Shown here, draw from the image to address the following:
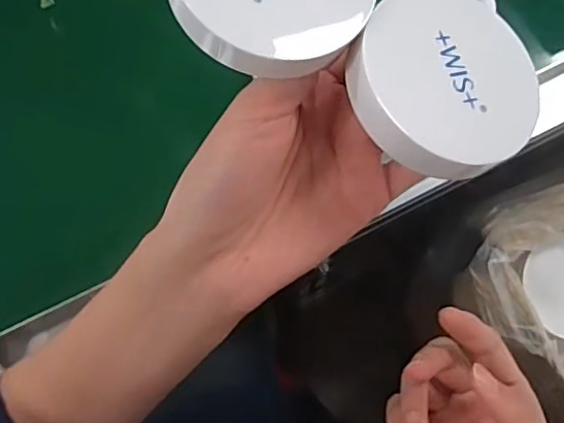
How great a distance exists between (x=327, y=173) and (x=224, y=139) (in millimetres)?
49

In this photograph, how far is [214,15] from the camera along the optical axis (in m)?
0.195

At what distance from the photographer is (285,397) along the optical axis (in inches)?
22.87

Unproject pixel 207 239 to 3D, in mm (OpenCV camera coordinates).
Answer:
(-27, 9, 230)

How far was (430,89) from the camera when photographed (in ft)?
0.693

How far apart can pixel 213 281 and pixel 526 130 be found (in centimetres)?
13.4

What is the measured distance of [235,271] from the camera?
9.30 inches

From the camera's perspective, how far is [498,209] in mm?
483

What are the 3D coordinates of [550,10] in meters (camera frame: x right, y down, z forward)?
(0.236, -0.176, 0.478)

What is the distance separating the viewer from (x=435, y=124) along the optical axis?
8.15 inches

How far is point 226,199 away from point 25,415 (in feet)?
0.520

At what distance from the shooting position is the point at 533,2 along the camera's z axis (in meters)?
0.475

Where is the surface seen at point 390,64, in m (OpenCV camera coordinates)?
(0.041, -0.055, 0.209)

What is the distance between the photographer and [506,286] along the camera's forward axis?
418 millimetres

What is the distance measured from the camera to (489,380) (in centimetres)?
29.3
